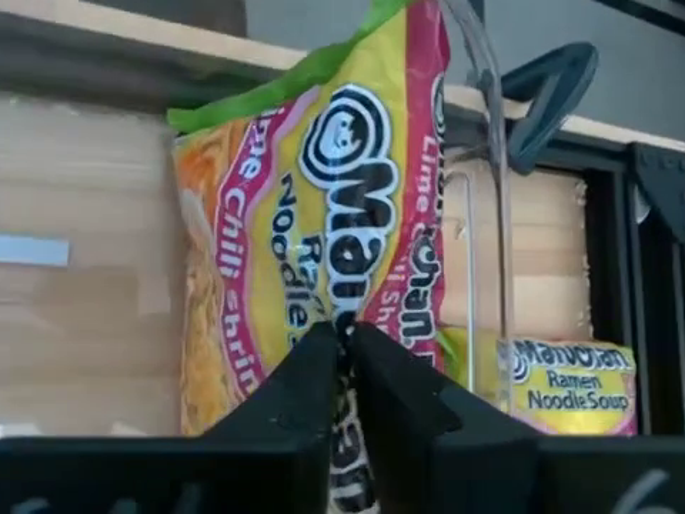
tool-frame move to the crinkly orange plastic ramen packet at (308, 157): 9mm left, 38mm up, 26mm forward
